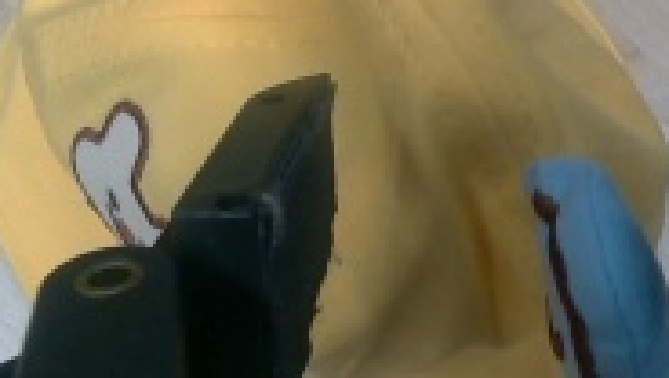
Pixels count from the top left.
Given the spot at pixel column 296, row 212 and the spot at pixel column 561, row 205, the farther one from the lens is the spot at pixel column 561, row 205.
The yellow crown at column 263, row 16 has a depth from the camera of 0.150 m.
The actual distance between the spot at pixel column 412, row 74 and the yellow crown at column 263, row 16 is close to 0.044 m.
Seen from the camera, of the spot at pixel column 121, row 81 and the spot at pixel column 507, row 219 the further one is the spot at pixel column 121, row 81.
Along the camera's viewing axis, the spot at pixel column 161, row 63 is 0.153 m out.
